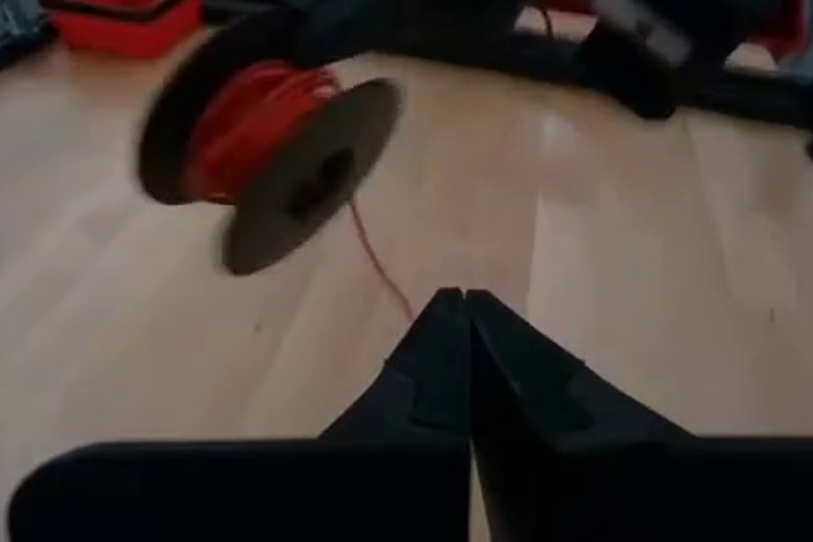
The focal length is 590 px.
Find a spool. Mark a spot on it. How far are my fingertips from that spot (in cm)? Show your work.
Where the fingertips would meet: pixel (470, 321), depth ≈ 11.0 cm
Spool: pixel (262, 141), depth ≈ 14.7 cm
Forward = object depth − fingertip depth = 14.7 − 11.0 = 3.7 cm
Right of the fingertips ≈ -4.8 cm
Down from the fingertips ≈ -3.8 cm
Total distance = √(forward² + right² + down²) = √(3.7² + (-4.8)² + (-3.8)²) = 7.2 cm
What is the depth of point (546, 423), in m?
0.062
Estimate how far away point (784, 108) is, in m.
0.551
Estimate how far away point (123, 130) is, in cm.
46.1
